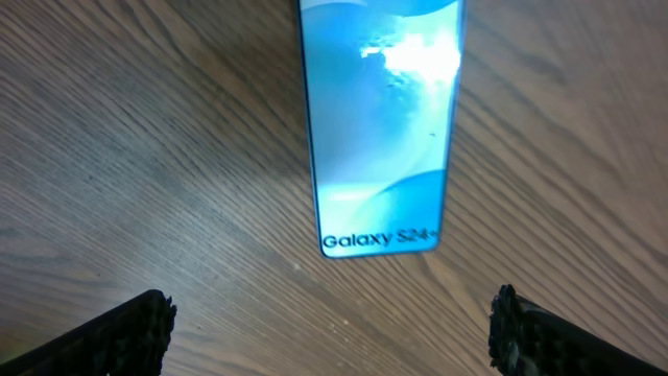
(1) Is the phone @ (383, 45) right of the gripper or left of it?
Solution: Right.
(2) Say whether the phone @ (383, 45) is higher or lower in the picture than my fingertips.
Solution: Higher.
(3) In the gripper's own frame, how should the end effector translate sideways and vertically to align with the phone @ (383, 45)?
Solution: Right 2.3 cm / up 6.3 cm.
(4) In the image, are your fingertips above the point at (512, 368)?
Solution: Yes.
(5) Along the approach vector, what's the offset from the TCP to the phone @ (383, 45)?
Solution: Roughly 9.8 cm.
